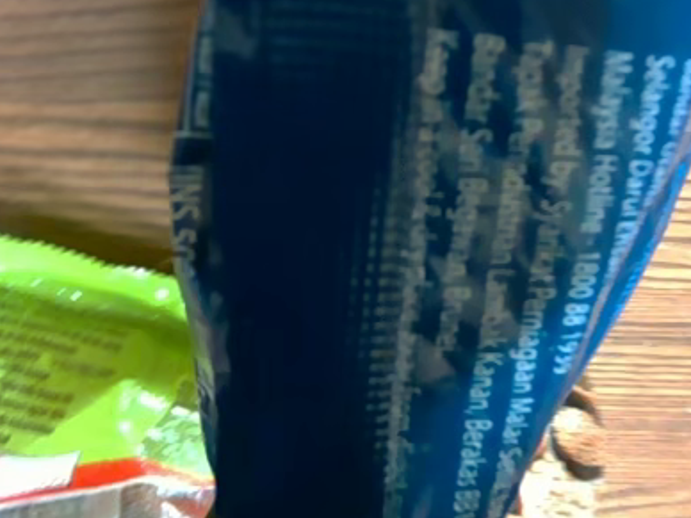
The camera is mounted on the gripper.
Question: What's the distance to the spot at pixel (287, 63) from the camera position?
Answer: It's roughly 1.9 in from the lens.

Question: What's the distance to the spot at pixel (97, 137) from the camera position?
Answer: It's roughly 6.9 in from the lens.

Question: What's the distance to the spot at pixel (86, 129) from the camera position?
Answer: It's roughly 6.9 in from the lens.

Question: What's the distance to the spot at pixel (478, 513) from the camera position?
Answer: It's roughly 2.2 in from the lens.

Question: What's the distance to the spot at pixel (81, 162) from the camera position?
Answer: It's roughly 7.1 in from the lens.

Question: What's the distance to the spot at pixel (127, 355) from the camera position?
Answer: It's roughly 7.1 in from the lens.

